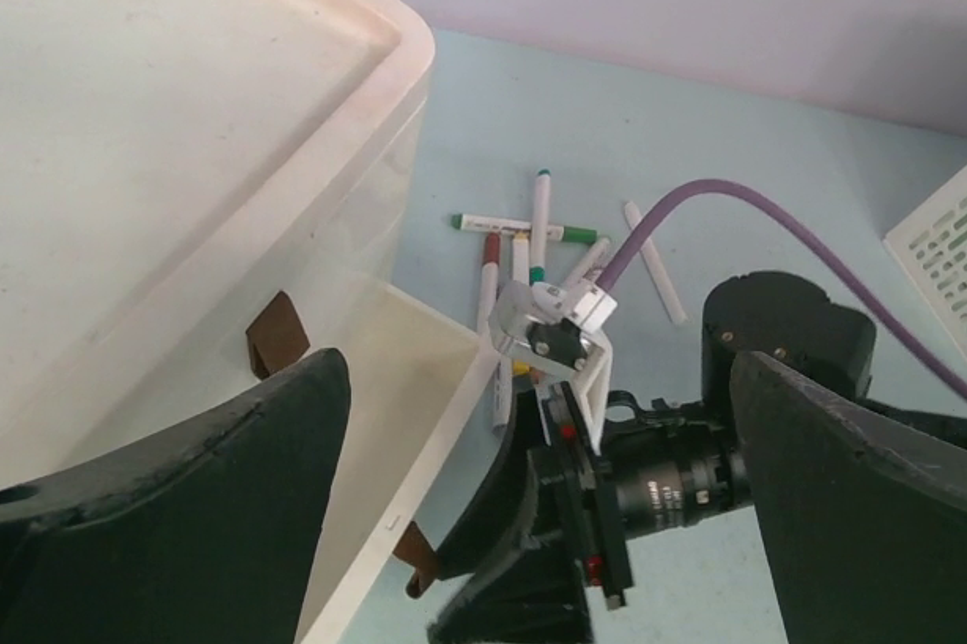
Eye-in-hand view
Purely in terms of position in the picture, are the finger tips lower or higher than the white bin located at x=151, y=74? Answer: lower
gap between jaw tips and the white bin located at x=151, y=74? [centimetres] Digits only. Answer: 19.3
